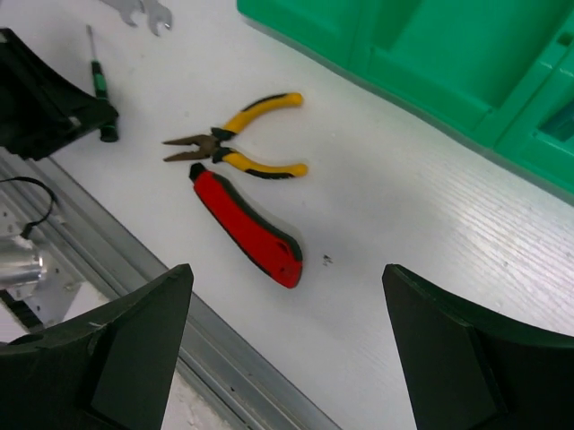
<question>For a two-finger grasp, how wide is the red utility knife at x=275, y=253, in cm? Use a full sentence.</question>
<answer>From the image, the width of the red utility knife at x=275, y=253 is estimated at 3.2 centimetres.</answer>
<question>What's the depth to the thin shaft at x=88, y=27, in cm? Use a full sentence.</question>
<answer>In camera coordinates, the thin shaft at x=88, y=27 has a depth of 41.0 centimetres.</answer>
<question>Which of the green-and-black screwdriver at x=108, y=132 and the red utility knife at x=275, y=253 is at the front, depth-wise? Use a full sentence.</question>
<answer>In the comparison between the green-and-black screwdriver at x=108, y=132 and the red utility knife at x=275, y=253, the closer to the camera is the red utility knife.</answer>
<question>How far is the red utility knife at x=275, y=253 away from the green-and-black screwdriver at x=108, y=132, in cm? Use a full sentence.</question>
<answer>The real-world distance between the red utility knife at x=275, y=253 and the green-and-black screwdriver at x=108, y=132 is approximately 23.8 centimetres.</answer>
